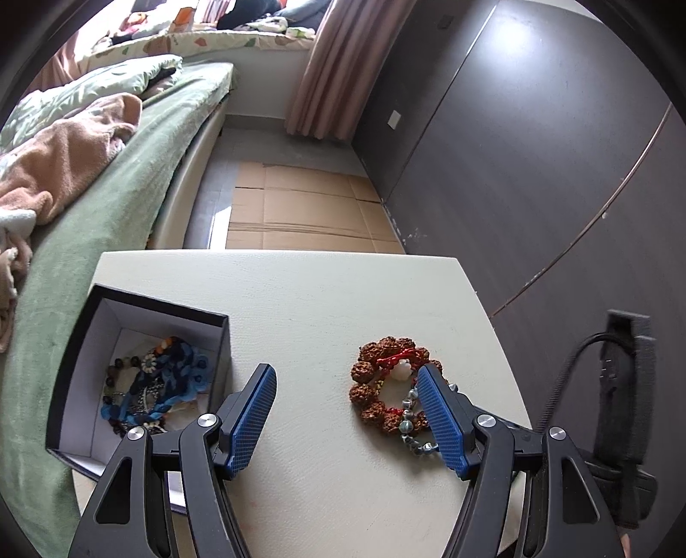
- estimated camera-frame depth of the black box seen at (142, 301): 0.128 metres
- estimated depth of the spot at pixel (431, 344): 0.248 metres
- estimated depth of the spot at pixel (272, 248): 0.836 metres
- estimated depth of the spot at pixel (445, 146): 0.777 metres
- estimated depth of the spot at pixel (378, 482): 0.160 metres
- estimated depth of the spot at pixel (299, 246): 0.876 metres
